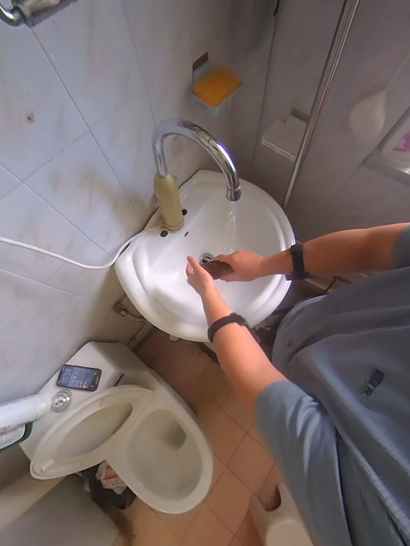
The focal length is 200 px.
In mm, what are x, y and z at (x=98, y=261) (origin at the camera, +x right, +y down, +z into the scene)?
(-321, -34, 610)

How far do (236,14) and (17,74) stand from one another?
0.468 metres

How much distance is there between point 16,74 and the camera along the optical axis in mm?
265

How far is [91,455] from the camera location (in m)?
0.757

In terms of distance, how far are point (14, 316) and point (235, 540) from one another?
145.5 cm

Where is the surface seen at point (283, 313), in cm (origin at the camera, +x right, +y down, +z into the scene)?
(28.6, 14.8, 74.2)

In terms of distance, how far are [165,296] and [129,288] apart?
0.375 feet

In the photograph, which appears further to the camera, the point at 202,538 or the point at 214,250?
the point at 202,538

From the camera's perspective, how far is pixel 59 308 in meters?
0.580

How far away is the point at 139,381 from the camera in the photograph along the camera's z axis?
829mm

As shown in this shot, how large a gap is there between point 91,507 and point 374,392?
4.778 ft

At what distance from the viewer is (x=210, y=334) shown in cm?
38.9

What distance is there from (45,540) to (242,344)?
4.049 feet

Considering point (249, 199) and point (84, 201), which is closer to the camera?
point (84, 201)

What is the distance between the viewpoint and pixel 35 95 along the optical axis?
0.957 ft

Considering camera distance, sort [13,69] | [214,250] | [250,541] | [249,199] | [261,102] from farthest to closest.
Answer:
[250,541]
[214,250]
[249,199]
[261,102]
[13,69]

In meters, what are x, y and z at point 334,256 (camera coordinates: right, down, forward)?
(0.255, -0.032, 0.399)

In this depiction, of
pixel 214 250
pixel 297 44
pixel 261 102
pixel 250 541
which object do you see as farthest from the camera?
pixel 250 541

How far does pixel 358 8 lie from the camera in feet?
1.403

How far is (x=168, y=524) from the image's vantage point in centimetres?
103.8

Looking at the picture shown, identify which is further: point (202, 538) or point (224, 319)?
point (202, 538)

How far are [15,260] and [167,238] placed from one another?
0.384m

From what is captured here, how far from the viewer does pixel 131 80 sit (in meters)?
0.387
